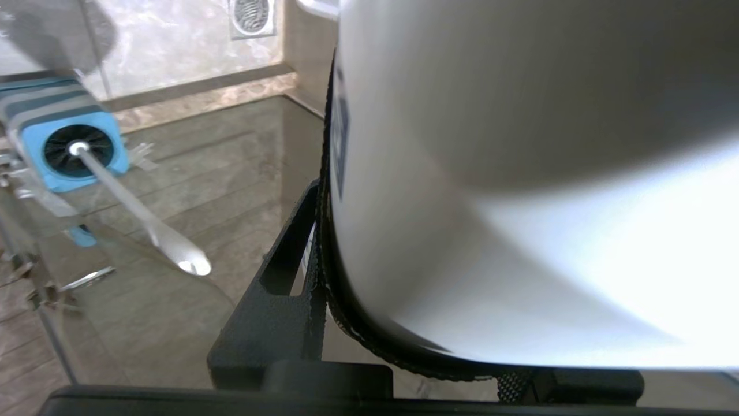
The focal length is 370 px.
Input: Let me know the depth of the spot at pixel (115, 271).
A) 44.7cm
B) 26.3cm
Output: A
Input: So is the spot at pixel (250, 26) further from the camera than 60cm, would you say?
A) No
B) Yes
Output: B
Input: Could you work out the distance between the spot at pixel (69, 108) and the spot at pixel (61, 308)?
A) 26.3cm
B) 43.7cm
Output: A
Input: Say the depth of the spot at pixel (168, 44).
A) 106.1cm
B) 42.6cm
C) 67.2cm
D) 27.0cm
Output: C
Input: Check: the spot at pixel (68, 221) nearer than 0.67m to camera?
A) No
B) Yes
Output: B
